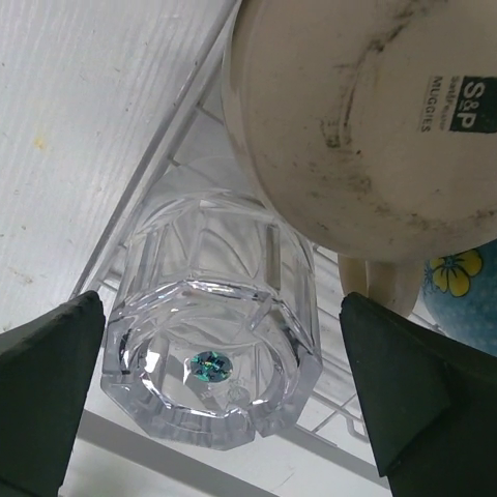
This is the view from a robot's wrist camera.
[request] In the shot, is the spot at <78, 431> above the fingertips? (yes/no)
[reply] no
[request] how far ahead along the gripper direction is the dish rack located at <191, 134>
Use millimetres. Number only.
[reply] 104
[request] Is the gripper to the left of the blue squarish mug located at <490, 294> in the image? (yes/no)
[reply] yes
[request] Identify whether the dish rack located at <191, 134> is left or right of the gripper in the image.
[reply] left
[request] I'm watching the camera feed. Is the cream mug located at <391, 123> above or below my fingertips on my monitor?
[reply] above
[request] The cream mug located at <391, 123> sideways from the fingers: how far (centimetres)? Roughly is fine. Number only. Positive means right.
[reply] 3
